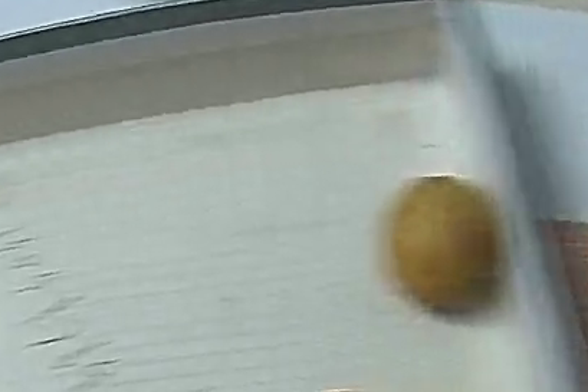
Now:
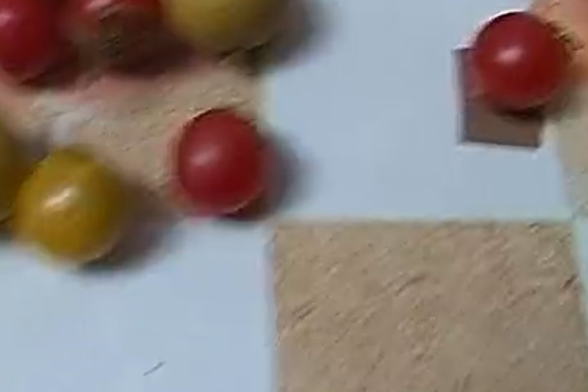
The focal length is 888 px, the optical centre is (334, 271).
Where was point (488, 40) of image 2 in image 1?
out of view
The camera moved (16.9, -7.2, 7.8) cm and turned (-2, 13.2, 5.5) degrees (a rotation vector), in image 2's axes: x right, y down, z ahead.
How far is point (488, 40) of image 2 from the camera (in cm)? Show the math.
Match in image 1: out of view, so can't triangulate
Depth: about 18.3 cm
